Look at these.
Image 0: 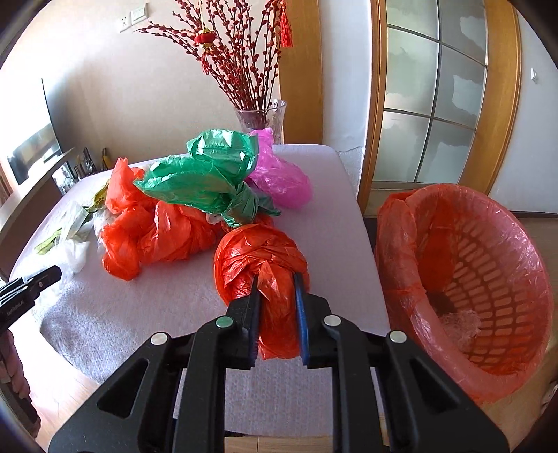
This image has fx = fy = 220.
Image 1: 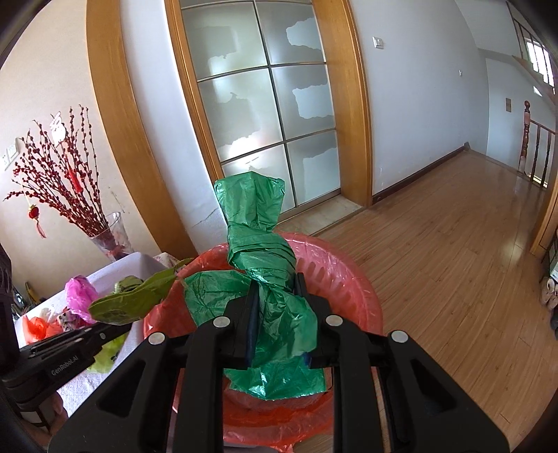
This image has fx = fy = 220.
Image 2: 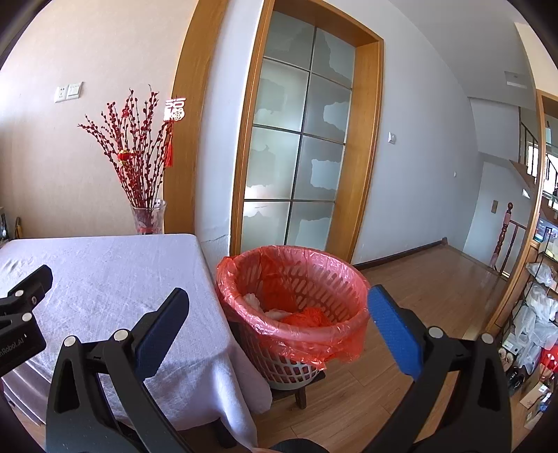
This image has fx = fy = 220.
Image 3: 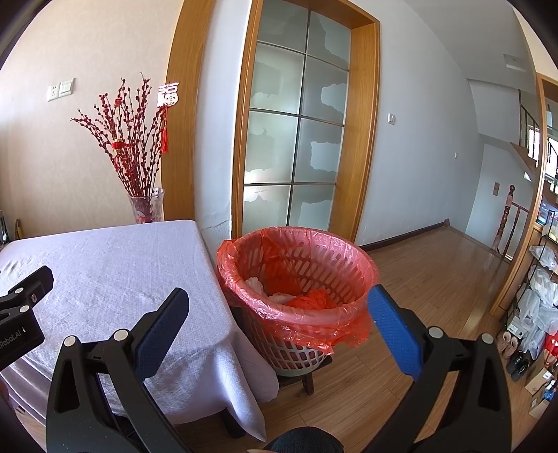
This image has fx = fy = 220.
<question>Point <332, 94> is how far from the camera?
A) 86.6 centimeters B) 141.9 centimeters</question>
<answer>B)</answer>
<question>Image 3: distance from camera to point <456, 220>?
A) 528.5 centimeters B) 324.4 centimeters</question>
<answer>B)</answer>
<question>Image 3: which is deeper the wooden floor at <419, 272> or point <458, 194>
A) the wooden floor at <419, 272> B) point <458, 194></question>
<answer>B)</answer>
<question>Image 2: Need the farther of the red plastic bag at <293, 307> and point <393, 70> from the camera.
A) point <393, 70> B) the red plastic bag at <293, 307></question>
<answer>A)</answer>
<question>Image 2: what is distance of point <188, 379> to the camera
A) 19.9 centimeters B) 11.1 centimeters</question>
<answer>A)</answer>
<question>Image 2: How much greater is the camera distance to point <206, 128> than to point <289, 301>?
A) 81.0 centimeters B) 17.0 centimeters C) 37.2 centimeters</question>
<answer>C)</answer>
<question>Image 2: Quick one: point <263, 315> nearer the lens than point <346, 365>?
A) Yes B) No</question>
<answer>A)</answer>
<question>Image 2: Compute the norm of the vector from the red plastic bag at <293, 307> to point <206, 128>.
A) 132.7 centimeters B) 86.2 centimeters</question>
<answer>B)</answer>
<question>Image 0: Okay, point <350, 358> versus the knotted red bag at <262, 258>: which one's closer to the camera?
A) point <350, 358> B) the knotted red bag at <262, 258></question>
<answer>A)</answer>
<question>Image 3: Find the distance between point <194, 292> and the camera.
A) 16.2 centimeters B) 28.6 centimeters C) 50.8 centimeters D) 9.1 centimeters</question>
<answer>B)</answer>
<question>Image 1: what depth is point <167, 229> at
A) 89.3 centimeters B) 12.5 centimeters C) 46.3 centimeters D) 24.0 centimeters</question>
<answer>A)</answer>
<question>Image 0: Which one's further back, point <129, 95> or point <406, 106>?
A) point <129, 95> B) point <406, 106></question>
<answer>B)</answer>
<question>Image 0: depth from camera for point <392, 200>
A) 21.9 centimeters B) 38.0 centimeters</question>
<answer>A)</answer>
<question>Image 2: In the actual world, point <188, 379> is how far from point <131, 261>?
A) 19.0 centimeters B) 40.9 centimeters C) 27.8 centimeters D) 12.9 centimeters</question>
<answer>C)</answer>
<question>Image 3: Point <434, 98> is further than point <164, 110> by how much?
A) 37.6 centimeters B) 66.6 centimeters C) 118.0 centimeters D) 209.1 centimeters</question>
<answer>C)</answer>
